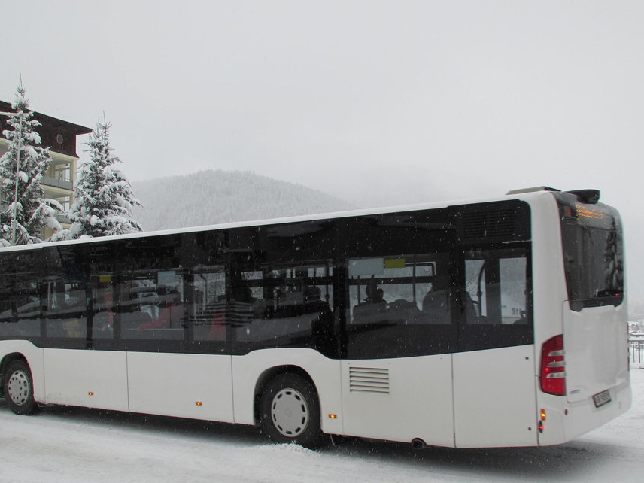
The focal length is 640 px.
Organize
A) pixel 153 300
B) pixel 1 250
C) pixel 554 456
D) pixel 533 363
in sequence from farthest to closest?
pixel 1 250, pixel 153 300, pixel 554 456, pixel 533 363

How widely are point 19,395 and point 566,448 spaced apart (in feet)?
29.1

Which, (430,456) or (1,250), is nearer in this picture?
(430,456)

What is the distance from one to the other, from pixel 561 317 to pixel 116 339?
6445mm

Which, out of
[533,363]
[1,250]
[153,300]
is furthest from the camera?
[1,250]

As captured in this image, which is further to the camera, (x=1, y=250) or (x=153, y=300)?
(x=1, y=250)

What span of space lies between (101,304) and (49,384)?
196cm

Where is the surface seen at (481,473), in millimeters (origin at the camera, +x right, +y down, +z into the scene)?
(1706, 2486, 6700)

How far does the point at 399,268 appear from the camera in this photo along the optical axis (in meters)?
7.01

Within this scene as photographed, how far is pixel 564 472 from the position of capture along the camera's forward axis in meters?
6.63

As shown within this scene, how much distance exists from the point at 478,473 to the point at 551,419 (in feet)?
3.89

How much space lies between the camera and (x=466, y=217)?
6.59m

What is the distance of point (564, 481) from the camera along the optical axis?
6301mm

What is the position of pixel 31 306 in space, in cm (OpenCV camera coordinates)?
(-491, 110, 1083)

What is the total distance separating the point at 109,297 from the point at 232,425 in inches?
106

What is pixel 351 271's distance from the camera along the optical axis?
24.1 ft

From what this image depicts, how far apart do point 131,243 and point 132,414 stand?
3.46 meters

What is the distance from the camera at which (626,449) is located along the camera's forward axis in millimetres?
7501

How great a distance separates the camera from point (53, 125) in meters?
67.8

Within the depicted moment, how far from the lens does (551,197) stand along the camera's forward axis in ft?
20.4

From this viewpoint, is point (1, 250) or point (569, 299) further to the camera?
point (1, 250)

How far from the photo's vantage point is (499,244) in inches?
251

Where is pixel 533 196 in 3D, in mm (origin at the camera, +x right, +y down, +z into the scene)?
(2070, -435, 6262)
